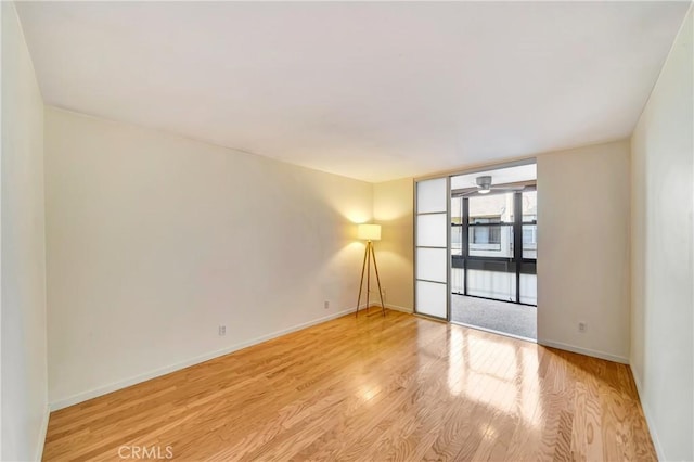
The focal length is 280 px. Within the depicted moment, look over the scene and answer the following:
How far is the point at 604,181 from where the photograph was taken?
311 cm

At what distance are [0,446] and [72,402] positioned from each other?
5.16 ft

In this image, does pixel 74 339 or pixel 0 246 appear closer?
pixel 0 246

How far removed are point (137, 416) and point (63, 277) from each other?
125 centimetres

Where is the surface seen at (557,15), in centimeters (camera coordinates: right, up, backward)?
(99, 101, -133)

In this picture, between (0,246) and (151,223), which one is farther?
(151,223)

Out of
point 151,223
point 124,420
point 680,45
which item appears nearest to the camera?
point 680,45

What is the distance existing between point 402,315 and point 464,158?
2670 mm

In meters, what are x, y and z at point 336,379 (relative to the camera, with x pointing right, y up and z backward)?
(-0.10, -1.42, -2.70)

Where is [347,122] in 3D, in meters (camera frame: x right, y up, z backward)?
(0.00, 0.98, -2.55)

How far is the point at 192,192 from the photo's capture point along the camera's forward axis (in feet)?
9.88

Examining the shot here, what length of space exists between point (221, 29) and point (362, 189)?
384 centimetres

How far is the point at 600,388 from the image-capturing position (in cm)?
250

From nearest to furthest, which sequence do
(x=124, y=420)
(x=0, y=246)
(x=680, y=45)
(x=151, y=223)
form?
(x=0, y=246) < (x=680, y=45) < (x=124, y=420) < (x=151, y=223)

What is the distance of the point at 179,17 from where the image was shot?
52.9 inches

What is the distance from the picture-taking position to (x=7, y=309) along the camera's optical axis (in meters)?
1.21

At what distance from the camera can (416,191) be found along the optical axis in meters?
4.89

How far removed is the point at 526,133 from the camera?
283 centimetres

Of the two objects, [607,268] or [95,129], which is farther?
[607,268]

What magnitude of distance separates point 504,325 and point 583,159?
2488mm

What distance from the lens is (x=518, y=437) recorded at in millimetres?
1920

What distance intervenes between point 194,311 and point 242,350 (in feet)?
2.49

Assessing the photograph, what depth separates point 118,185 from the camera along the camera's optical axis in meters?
2.54
